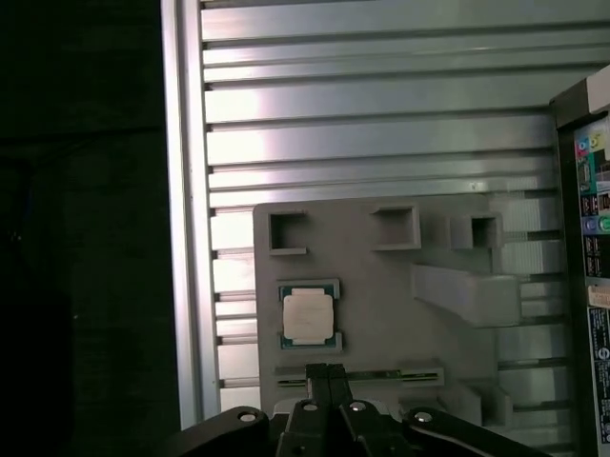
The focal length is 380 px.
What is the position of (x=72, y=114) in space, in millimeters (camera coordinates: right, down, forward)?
(-726, -372, 1182)

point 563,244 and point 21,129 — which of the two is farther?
point 21,129

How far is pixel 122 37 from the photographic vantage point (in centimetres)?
118.9

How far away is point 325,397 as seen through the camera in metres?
0.127

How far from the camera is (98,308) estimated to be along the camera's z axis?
3.837ft

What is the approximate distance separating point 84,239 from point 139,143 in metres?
0.348

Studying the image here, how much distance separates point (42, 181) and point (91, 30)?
0.504m

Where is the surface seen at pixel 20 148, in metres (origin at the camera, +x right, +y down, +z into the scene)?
(-0.882, -0.263, 1.167)

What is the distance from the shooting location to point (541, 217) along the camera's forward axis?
0.353 metres

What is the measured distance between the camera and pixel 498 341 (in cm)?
34.9

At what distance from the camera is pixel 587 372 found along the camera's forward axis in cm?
33.3

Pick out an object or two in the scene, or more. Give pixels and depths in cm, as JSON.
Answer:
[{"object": "thin green strip", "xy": [400, 378], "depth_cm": 32.2}, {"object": "fixture", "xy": [381, 275], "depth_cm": 34.5}, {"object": "cpu", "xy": [308, 317], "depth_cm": 32.8}]

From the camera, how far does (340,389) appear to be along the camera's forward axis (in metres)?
0.134

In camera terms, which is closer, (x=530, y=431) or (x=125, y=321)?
(x=530, y=431)

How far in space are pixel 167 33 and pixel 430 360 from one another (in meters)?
0.392

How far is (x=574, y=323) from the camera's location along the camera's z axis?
33.3 centimetres

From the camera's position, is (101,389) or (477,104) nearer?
(477,104)

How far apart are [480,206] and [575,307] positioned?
0.399ft
